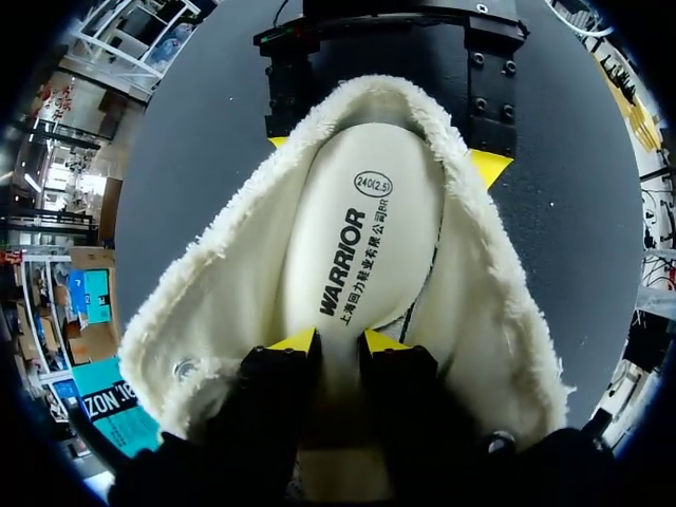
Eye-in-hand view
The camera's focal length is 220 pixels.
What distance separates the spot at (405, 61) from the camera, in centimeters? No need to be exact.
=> About 11 centimeters.
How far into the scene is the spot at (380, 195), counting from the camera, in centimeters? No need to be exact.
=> The depth is 9 centimeters.
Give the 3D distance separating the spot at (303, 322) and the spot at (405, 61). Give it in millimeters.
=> That's roughly 174 millimeters.
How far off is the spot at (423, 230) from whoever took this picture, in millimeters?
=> I'd say 86 millimeters.
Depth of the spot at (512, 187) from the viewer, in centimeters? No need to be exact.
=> Somewhere near 9 centimeters.
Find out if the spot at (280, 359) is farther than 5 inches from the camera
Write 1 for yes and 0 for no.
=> 0
